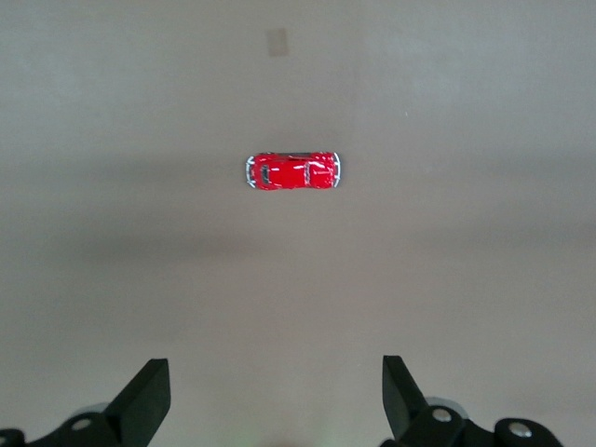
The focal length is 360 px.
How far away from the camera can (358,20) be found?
417 millimetres

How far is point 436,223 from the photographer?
498mm

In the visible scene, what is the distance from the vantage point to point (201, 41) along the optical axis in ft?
1.369

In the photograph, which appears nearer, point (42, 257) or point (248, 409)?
point (42, 257)

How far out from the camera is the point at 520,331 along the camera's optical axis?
0.559 m

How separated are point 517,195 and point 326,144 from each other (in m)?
0.272

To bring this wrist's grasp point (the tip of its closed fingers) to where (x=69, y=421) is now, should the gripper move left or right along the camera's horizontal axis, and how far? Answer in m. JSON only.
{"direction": "left", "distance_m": 0.056}

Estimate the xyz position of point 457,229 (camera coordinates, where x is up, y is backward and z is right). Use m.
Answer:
(-0.003, -0.502, 0.219)

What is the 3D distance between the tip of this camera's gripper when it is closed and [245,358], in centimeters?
42.4

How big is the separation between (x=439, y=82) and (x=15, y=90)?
510 millimetres

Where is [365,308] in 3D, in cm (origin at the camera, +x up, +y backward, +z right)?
(-12.1, -53.6, 9.6)

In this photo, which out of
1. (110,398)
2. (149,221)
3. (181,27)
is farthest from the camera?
(110,398)

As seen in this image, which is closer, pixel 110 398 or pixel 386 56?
pixel 386 56

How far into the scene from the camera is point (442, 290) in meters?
0.530

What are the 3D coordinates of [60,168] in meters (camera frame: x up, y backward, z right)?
(0.076, -0.456, -0.307)

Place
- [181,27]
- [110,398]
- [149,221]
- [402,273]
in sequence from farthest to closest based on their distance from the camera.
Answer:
[110,398], [402,273], [149,221], [181,27]

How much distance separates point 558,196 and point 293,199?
0.364 meters

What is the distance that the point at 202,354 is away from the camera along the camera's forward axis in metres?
0.552

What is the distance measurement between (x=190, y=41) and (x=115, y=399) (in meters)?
0.411

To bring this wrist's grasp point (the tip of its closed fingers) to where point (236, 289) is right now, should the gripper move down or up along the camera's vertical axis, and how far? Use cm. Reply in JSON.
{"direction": "down", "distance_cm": 2.6}

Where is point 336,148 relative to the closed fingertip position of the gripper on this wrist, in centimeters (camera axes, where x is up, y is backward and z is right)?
(16.3, -29.8, 5.6)

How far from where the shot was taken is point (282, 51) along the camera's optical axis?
1.391 ft

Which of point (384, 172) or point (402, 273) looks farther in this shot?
point (402, 273)

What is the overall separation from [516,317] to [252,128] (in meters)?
0.481

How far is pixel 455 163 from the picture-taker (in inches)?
18.62

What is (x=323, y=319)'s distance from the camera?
54.0cm

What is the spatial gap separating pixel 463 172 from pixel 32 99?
0.547 metres
